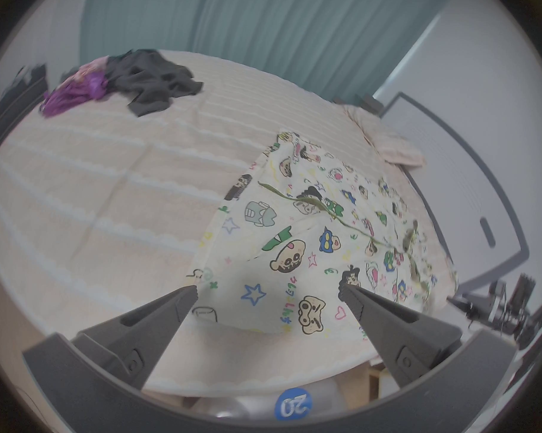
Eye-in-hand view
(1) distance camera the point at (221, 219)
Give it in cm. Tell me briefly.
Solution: Somewhere near 19.5 centimeters.
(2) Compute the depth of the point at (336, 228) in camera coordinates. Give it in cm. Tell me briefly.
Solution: Roughly 26.3 centimeters.
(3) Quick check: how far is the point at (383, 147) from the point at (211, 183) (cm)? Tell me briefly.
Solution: About 89.7 centimeters, straight-line.
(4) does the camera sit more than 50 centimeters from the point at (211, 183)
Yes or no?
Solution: No
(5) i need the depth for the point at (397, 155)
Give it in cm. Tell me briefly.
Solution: It's about 69.6 centimeters away.
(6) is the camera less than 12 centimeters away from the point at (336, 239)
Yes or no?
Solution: No
